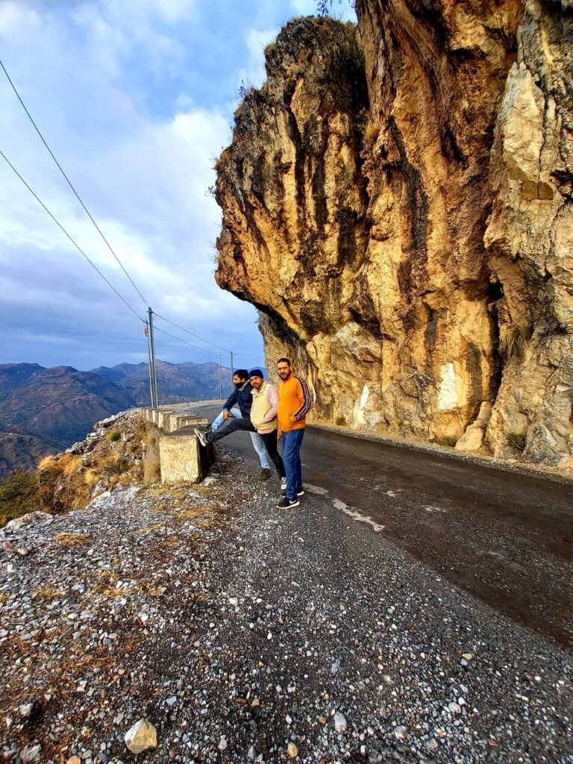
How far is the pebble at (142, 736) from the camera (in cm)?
182.5
